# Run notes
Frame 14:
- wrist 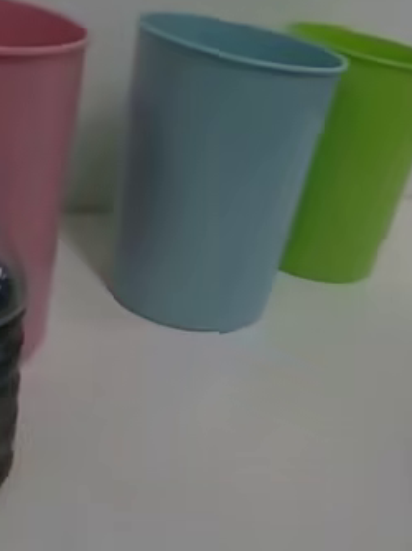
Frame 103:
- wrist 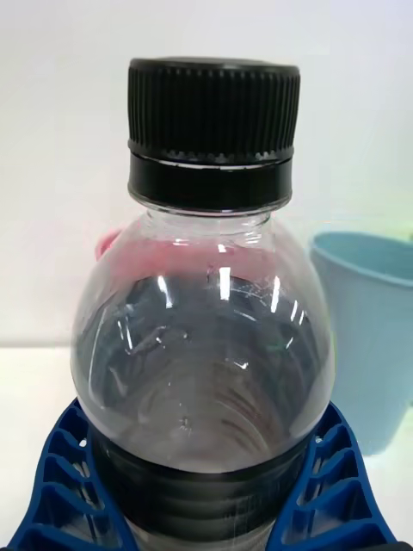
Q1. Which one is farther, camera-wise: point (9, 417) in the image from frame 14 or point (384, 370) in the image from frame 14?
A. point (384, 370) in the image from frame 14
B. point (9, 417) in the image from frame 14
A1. A

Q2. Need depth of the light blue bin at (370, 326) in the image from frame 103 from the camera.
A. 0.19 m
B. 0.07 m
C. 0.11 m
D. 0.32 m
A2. D

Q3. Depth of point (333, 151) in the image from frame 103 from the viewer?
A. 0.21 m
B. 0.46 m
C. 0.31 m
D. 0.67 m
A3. B

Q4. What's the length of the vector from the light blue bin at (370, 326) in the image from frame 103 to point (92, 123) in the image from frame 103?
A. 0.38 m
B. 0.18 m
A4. A

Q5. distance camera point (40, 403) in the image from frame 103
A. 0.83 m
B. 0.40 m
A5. B

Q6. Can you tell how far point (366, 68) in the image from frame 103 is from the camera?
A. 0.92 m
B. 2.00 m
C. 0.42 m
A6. C

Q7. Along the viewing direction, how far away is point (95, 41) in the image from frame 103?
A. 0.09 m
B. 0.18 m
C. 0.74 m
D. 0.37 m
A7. D

